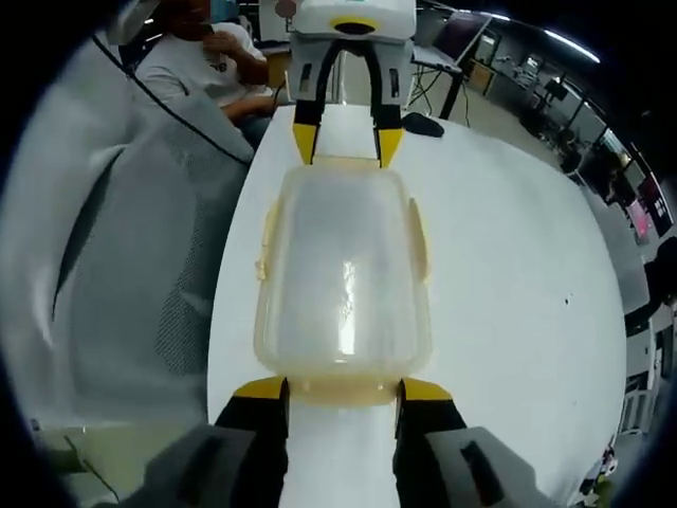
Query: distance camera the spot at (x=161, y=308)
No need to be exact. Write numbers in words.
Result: twenty centimetres
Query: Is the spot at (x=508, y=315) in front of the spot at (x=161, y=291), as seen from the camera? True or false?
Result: false
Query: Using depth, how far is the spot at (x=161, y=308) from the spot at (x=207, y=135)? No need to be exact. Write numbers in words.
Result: twenty-six centimetres
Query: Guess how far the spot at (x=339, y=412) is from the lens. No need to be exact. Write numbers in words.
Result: twenty centimetres
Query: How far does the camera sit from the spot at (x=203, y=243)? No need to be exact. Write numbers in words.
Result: twenty-seven centimetres
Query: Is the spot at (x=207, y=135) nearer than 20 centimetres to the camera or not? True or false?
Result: false
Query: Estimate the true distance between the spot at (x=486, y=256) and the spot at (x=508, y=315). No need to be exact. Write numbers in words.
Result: nine centimetres
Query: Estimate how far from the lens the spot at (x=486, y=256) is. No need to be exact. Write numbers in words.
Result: twenty-eight centimetres
